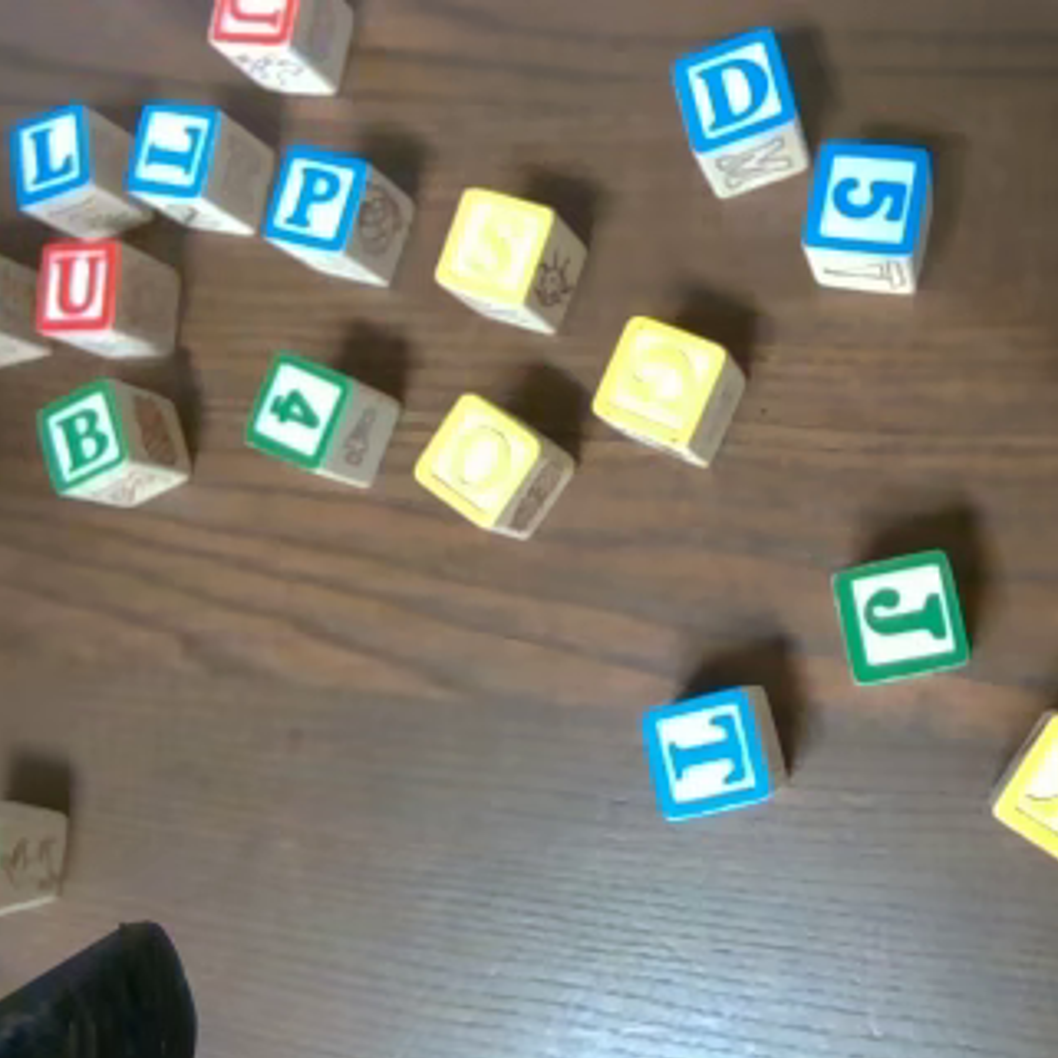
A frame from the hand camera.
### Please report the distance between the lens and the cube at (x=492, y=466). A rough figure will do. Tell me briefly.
I'd say 30 cm.

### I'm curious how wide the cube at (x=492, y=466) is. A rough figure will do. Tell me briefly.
4 cm

